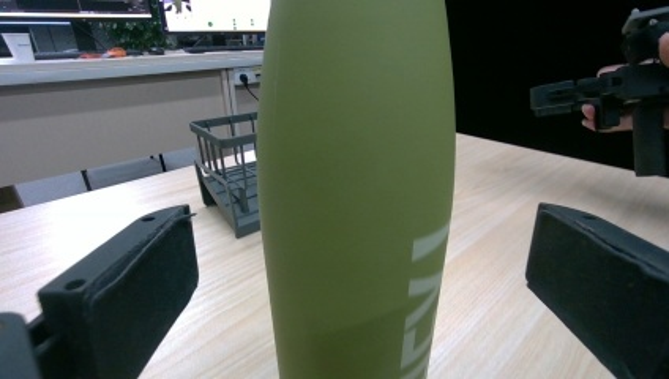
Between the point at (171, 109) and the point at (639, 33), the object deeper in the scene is the point at (171, 109).
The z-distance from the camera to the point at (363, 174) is 9.1 cm.
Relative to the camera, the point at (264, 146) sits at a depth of 10.2 cm.
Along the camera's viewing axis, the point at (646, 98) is 33.1 cm out.
